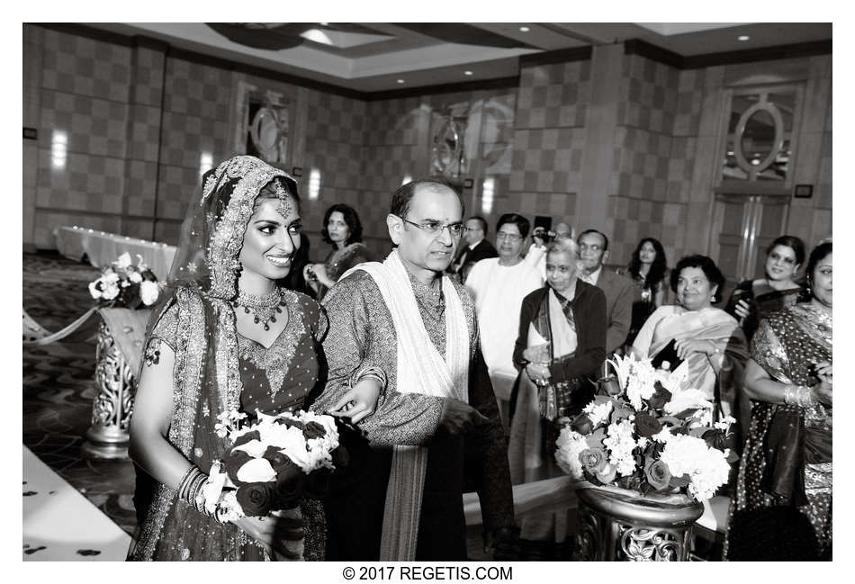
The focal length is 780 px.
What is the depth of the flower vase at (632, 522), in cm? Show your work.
Edges: (577, 509), (703, 512)
True span ≈ 34.3 cm
Apparent span = √((703 − 577)² + (512 − 509)²) = 126 px
Distance from the camera = focal length × true span / apparent span = 780 × 34.3 / 126 = 212.3 cm
